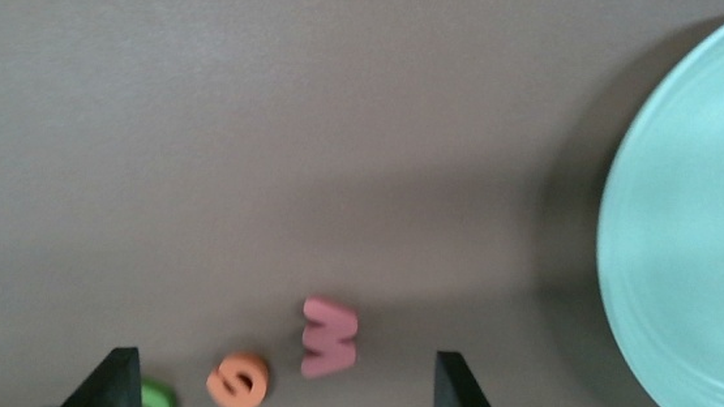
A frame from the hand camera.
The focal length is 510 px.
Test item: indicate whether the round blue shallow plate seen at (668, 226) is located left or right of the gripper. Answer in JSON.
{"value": "right"}

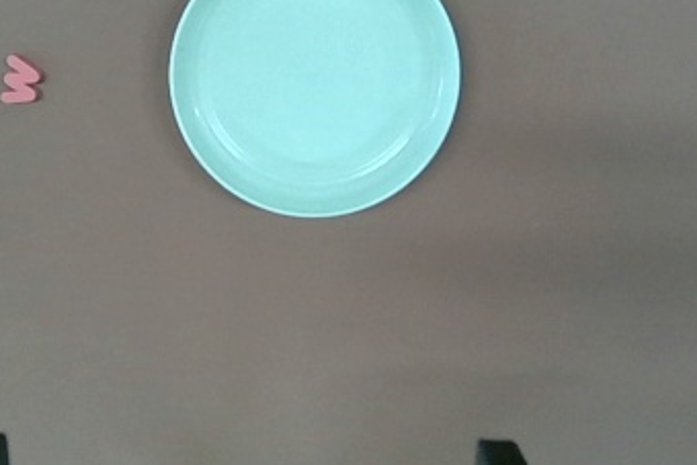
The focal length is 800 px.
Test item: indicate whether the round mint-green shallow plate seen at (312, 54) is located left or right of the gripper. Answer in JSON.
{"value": "right"}

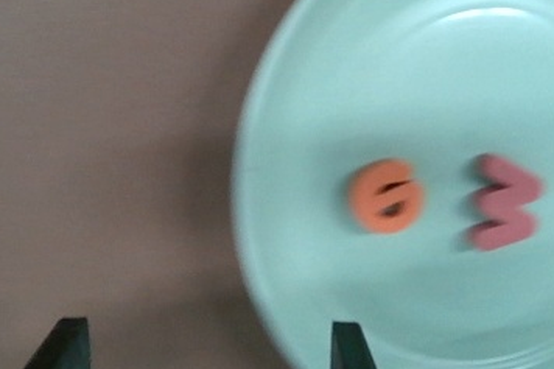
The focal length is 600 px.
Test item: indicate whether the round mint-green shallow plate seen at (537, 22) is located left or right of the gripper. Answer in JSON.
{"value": "right"}

